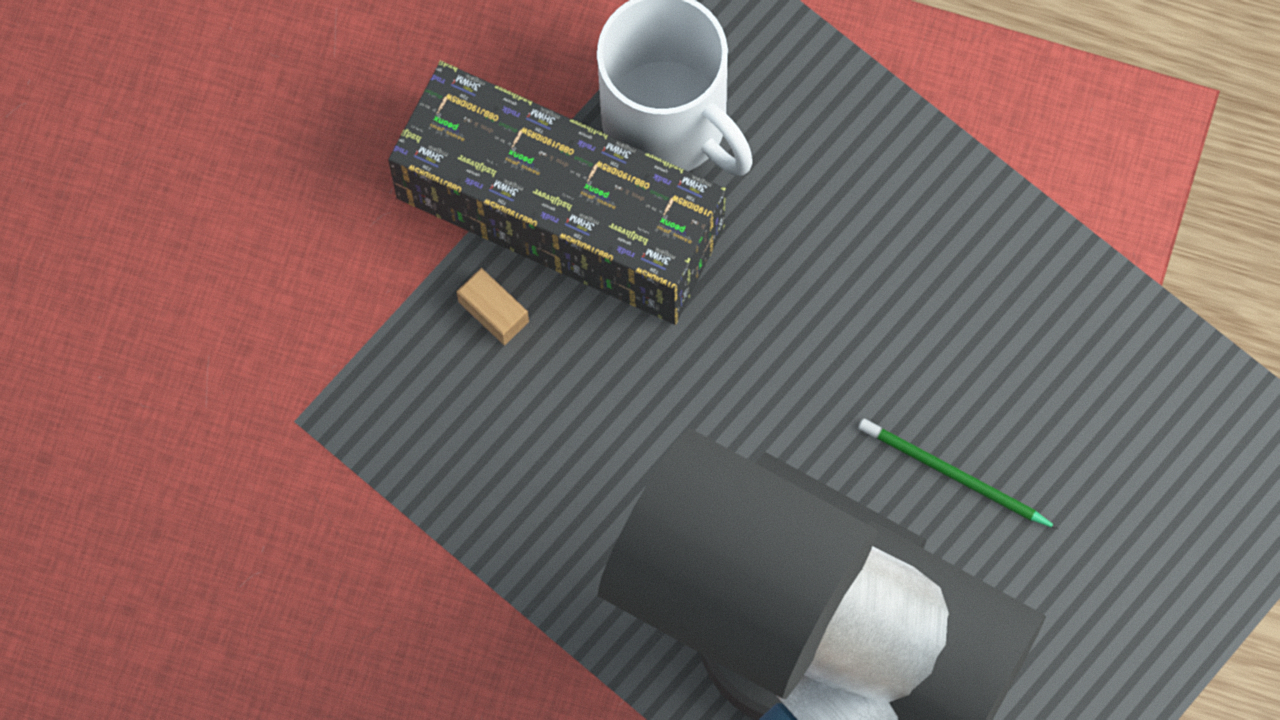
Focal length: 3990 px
So how far away from us is the box seen at (557,192) in this picture in meters? Just the number. Answer: 2.41
does the pen seen at (953,472) sit further than 1.5 meters away from the lens
(yes/no) Answer: Yes
Give me the range from the camera to the mug seen at (669,84). Measure in meters. Just the number. Answer: 2.51
How far does the camera sit from the block seen at (492,306) in meters? Just the number. Answer: 2.45
Is the gap between the camera and the point at (57,513) smaller than 1 meter? (yes/no) Answer: No
Range to the point at (294,672) in meters? Just the number. Answer: 2.41
